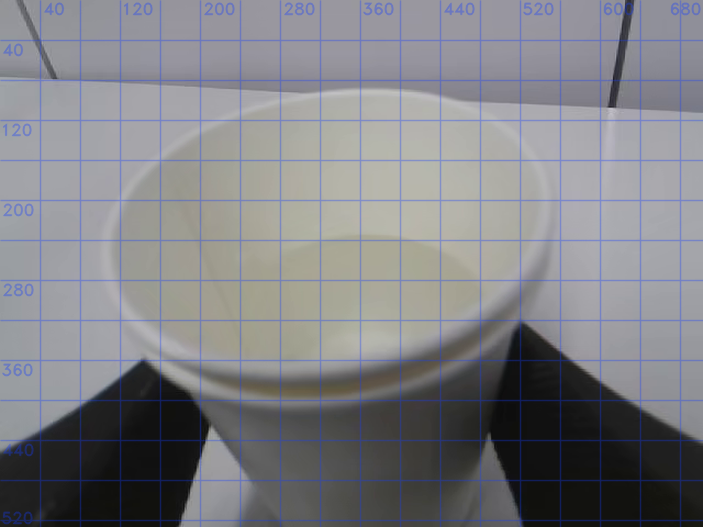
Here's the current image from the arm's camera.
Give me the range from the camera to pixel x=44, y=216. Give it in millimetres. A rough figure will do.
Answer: 267 mm from the camera.
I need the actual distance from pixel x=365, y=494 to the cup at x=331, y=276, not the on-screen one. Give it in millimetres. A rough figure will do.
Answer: Somewhere around 58 mm.
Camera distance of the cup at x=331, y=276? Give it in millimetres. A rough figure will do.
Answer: Roughly 135 mm from the viewpoint.
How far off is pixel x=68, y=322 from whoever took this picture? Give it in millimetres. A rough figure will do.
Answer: I'd estimate 204 mm.
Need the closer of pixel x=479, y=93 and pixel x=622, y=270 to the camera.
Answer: Pixel x=622, y=270 is the nearer one.
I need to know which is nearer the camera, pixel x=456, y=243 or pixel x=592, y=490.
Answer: The nearer one is pixel x=592, y=490.
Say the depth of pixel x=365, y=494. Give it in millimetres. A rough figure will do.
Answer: 87 mm, roughly.
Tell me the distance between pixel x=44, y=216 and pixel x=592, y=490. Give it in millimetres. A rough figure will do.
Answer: Roughly 270 mm.
